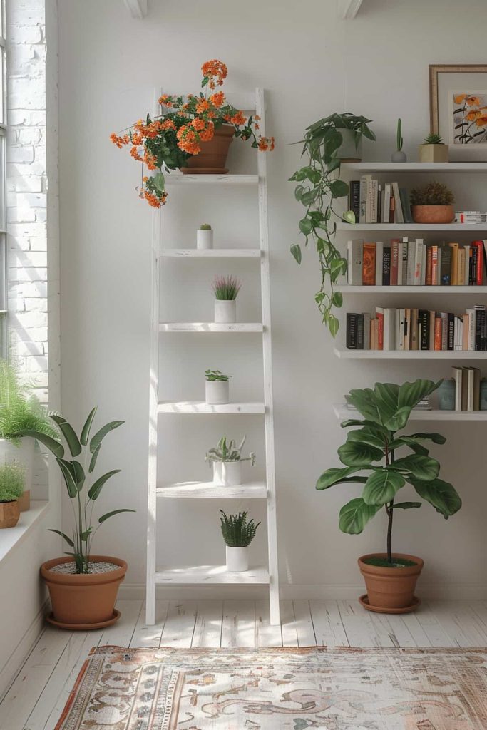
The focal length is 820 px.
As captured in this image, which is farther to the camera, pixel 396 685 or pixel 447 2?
pixel 447 2

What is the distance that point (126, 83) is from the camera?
3715mm

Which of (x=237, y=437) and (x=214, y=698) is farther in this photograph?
(x=237, y=437)

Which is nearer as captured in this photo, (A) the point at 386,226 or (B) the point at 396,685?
(B) the point at 396,685

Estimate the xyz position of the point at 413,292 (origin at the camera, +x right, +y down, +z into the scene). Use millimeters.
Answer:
(751, -319, 3615)

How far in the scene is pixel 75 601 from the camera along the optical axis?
339 cm

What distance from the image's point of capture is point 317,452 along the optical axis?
12.5 ft

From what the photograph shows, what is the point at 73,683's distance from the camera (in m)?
2.92

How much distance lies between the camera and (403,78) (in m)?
3.70

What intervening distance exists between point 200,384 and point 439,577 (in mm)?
1442

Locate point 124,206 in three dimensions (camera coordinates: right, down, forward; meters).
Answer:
(-0.54, -0.73, 3.75)

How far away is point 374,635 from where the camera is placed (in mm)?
3389

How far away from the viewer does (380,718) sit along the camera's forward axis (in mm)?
2684

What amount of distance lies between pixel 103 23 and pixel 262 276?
1.36 meters

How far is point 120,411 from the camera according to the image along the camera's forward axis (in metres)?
3.81

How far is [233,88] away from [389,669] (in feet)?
8.32

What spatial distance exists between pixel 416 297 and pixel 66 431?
5.49ft

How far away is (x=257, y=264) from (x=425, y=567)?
1.62 m

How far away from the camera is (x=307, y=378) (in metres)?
3.80

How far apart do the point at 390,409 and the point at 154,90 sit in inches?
69.4

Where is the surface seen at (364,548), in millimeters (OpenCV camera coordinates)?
(565, 861, 3848)
